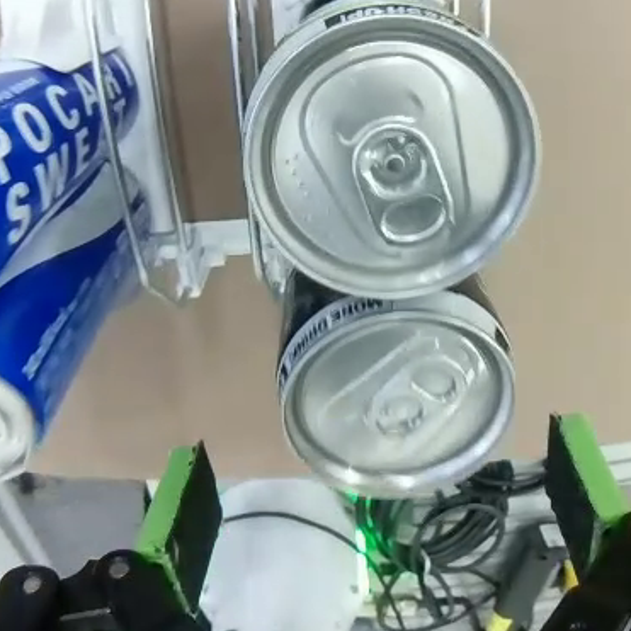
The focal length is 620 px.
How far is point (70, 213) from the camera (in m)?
0.191
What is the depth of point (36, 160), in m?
0.143
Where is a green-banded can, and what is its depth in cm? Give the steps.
Location: (392, 143)
Edge pixels: (297, 269), (475, 33)
Apparent span = sqrt((475 - 297)**2 + (269 - 33)**2) = 296 px
Real span ~ 5.5 cm
Depth = focal length * real span / apparent span = 620 * 5.5 / 296 = 11.5 cm
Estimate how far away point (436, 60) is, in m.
0.104
